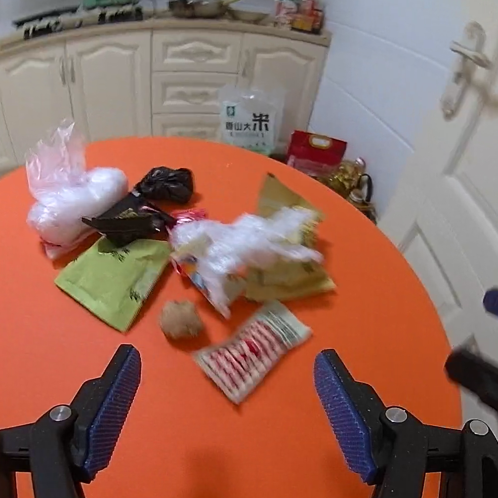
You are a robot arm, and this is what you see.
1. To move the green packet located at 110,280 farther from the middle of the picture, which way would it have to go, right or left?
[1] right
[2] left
2
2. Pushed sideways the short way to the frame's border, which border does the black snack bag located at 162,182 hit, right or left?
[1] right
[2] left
2
